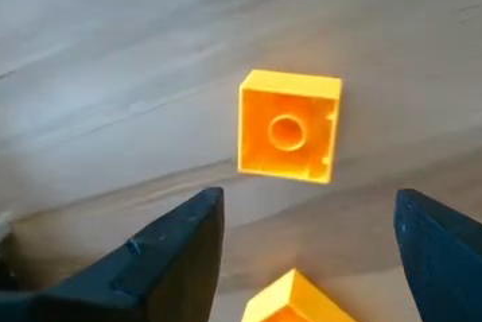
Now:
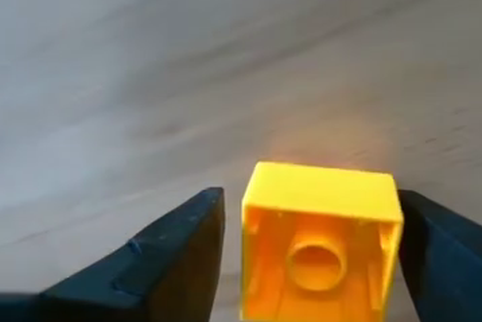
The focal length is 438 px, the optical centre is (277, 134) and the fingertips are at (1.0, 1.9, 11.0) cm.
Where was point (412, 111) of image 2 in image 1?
[358, 36]
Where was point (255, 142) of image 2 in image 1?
[255, 57]
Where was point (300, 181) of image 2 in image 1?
[281, 79]
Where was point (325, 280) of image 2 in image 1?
[293, 143]
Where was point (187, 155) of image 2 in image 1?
[209, 66]
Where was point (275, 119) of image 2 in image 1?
[268, 41]
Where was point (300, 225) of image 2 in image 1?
[277, 103]
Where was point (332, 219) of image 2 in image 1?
[298, 99]
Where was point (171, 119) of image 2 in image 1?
[200, 40]
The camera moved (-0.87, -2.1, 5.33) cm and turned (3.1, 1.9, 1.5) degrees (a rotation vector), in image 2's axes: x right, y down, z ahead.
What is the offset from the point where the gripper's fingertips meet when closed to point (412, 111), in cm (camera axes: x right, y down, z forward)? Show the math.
Match in image 1: (358, 36)
Lens distortion: small
Without the rotation = (358, 36) rotated by (-3.1, -1.9, -1.5) degrees = (340, 59)
Shift in x = 340 − 412 = -72 px
Pixels from centre = 340 − 277 = 63 px
Depth = (focal length × move right − pixels from centre × move ahead) / shift = (438 × (-0.87) − 63 × 5.33) / (-72) = (-381.06 − 335.79) / (-72) = -716.85 / (-72) = 10.0 cm
Right of the camera = (x − centre x) × depth / focal length = (412 − 277) × 10.0 / 438 = 3.1 cm
Down from the camera = (y − centre y) × depth / focal length = (111 − 134) × 10.0 / 438 = -0.5 cm
Offset = (right, down, depth) − fingertips = (3.1, -0.5, 10.0) − (1.0, 1.9, 11.0) = (2.1, -2.4, -1.0) cm
Would closing now pinch that exact spot? no
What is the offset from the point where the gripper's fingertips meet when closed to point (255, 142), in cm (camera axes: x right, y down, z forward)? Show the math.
Match in image 1: (255, 57)
Lens distortion: small
Without the rotation = (255, 57) rotated by (-3.1, -1.9, -1.5) degrees = (239, 82)
Shift in y = 82 − 142 = -60 px
Pixels from centre = 82 − 134 = -52 px
Depth = (focal length × move down − pixels from centre × move ahead) / shift = (438 × (-2.1) − (-52) × 5.33) / (-60) = (-919.8 − (-277.16)) / (-60) = -642.64 / (-60) = 10.7 cm
Right of the camera = (x − centre x) × depth / focal length = (255 − 277) × 10.7 / 438 = -0.5 cm
Down from the camera = (y − centre y) × depth / focal length = (142 − 134) × 10.7 / 438 = 0.2 cm
Offset = (right, down, depth) − fingertips = (-0.5, 0.2, 10.7) − (1.0, 1.9, 11.0) = (-1.5, -1.7, -0.3) cm
Would closing now pinch that exact spot? maybe
